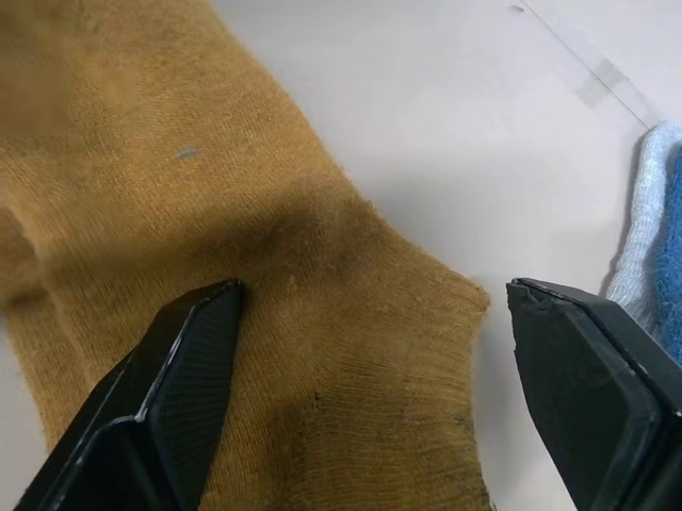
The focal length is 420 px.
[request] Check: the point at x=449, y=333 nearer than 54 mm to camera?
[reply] no
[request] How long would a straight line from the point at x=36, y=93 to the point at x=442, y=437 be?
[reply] Somewhere around 127 mm.
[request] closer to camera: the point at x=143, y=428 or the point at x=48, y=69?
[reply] Should be the point at x=143, y=428.
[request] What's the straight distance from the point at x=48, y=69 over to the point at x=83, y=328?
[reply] My estimate is 72 mm.
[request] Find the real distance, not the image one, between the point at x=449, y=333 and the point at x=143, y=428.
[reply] approx 67 mm
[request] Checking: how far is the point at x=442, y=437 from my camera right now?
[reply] Estimated at 87 mm.
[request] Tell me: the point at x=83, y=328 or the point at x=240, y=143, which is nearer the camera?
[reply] It looks like the point at x=83, y=328 is nearer.
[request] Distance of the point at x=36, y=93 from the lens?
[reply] 105 mm.
